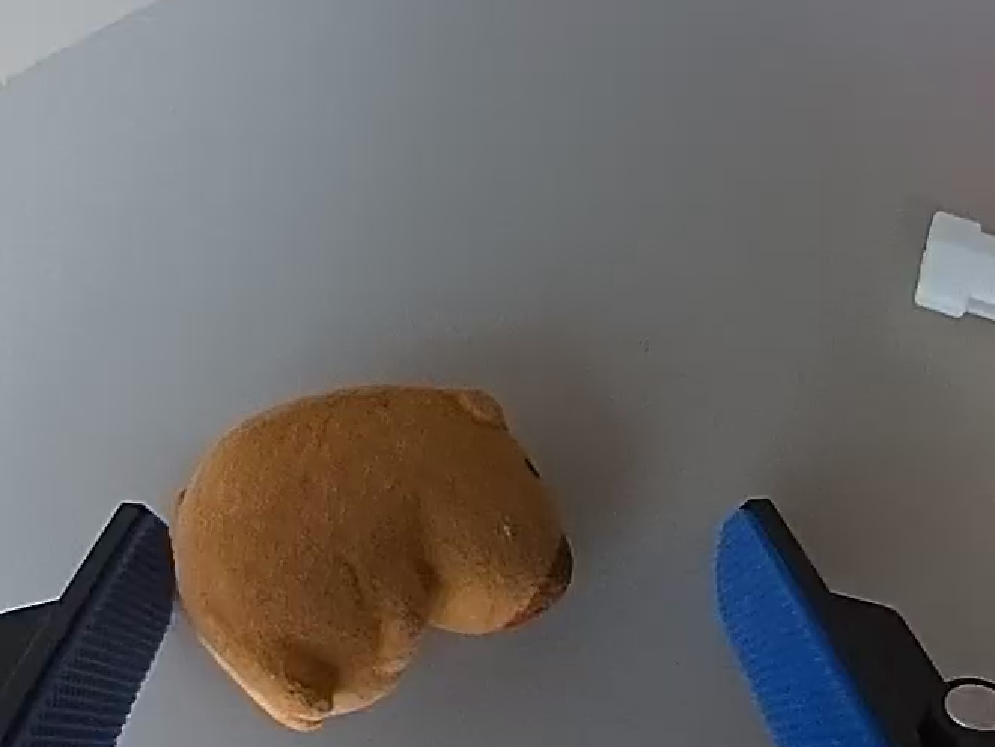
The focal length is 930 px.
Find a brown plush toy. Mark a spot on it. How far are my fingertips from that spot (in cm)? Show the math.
Where the fingertips would meet: at (448, 548), depth ≈ 13.1 cm
Brown plush toy: at (349, 520), depth ≈ 9.5 cm
Forward = object depth − fingertip depth = 9.5 − 13.1 = -3.6 cm
Right of the fingertips ≈ -1.0 cm
Down from the fingertips ≈ -1.2 cm
Distance = √(forward² + right² + down²) = √((-3.6)² + (-1.0)² + (-1.2)²) = 3.9 cm
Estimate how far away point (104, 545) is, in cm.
9.5
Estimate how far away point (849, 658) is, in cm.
7.9
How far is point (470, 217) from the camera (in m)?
0.148
